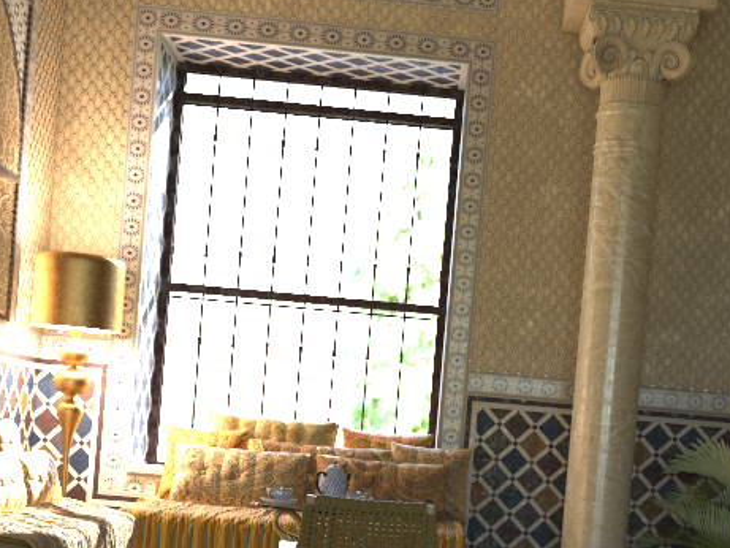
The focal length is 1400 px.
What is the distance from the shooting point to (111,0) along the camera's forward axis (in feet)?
44.1

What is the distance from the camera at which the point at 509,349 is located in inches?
510

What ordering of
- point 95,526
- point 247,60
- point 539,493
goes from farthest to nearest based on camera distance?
point 247,60 → point 539,493 → point 95,526

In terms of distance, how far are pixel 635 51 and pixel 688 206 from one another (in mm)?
1631

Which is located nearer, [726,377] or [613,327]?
[613,327]

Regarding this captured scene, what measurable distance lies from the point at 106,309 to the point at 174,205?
2311mm

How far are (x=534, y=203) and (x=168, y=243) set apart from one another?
12.0 feet

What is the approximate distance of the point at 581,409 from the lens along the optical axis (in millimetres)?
12049

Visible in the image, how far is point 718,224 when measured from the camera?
42.6ft

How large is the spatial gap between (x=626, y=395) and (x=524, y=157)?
2.52 m

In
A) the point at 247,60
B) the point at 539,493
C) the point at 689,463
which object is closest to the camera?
the point at 689,463

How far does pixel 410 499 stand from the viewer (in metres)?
12.0

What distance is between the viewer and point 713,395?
42.1 ft

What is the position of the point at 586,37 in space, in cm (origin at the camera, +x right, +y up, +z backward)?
(196, 206, -1260)

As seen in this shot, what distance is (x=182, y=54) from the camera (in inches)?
554

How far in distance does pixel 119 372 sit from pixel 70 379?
0.96m

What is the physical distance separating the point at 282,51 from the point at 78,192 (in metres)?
2.28

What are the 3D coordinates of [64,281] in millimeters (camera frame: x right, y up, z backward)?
(-2478, -81, -12005)

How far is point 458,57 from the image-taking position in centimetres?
1327

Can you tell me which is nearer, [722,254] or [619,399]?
[619,399]

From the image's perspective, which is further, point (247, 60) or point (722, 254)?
point (247, 60)

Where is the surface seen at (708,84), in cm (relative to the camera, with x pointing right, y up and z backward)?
(319, 175, -1316)

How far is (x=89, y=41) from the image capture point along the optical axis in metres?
13.4
